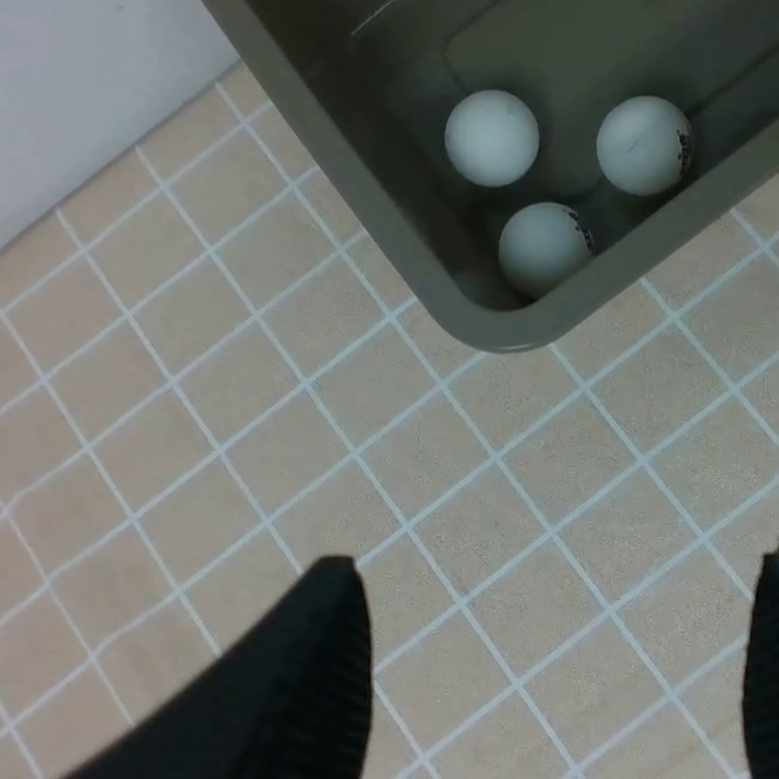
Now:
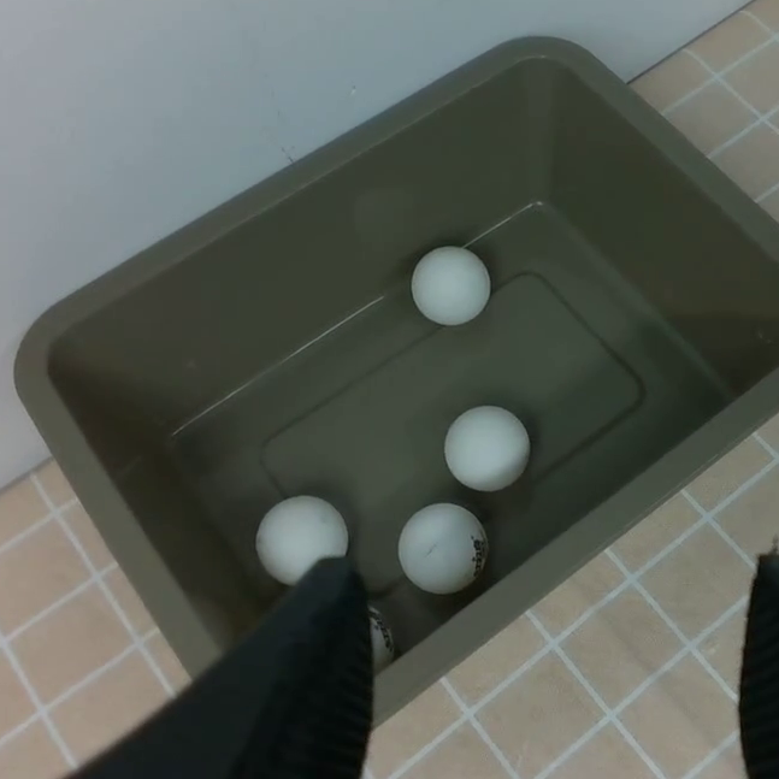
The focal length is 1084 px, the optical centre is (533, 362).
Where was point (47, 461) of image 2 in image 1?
[233, 66]
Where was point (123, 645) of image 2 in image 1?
[326, 252]
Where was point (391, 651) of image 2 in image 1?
[590, 251]
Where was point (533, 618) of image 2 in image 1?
[741, 220]
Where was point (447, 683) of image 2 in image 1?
[648, 285]
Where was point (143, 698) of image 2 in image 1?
[350, 303]
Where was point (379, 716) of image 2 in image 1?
[588, 308]
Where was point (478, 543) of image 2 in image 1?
[684, 138]
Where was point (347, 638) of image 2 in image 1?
on the gripper
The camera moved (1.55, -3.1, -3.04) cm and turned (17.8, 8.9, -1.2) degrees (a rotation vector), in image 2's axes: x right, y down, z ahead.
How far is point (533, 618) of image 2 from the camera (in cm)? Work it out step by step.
Match in image 1: (741, 220)
Lens distortion: small
Without the rotation = (741, 220) rotated by (-17.8, -8.9, 1.2) degrees = (569, 563)
Parallax in y = 563 - 618 = -55 px
Pixels from centre = 563 - 362 = 201 px
Depth = (focal length × move down - pixels from centre × move ahead) / parallax = (1084 × (-3.1) - 201 × (-3.04)) / (-55) = (-3360.4 - (-611.04)) / (-55) = -2749.36 / (-55) = 50.0 cm
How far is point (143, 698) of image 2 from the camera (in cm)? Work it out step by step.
Match in image 1: (350, 303)
Lens distortion: small
Without the rotation = (350, 303) rotated by (-17.8, -8.9, 1.2) degrees = (158, 645)
Parallax in y = 645 - 698 = -53 px
Pixels from centre = 645 - 362 = 283 px
Depth = (focal length × move down - pixels from centre × move ahead) / parallax = (1084 × (-3.1) - 283 × (-3.04)) / (-53) = (-3360.4 - (-860.32)) / (-53) = -2500.08 / (-53) = 47.2 cm
